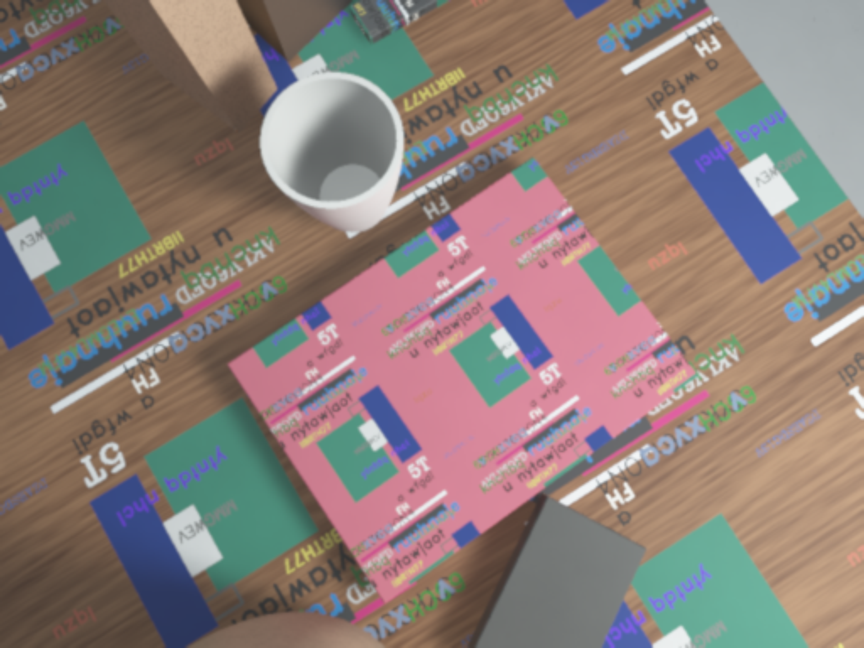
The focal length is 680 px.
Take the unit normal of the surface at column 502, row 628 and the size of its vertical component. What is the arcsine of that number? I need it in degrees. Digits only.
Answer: 90
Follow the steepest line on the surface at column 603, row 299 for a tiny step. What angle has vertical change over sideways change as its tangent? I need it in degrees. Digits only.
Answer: 0
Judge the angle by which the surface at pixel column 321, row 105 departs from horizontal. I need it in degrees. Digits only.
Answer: 84
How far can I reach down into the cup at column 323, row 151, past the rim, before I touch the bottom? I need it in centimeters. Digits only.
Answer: 8.3
